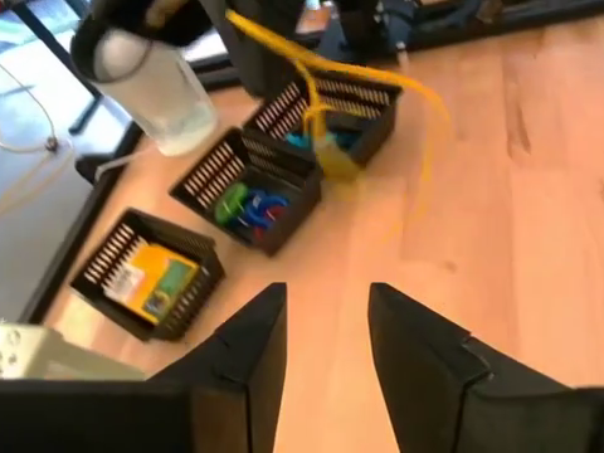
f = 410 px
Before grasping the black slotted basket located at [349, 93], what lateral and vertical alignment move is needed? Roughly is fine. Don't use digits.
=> right: six centimetres / up: four centimetres
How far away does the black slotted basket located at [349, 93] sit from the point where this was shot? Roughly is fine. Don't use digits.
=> forty-seven centimetres
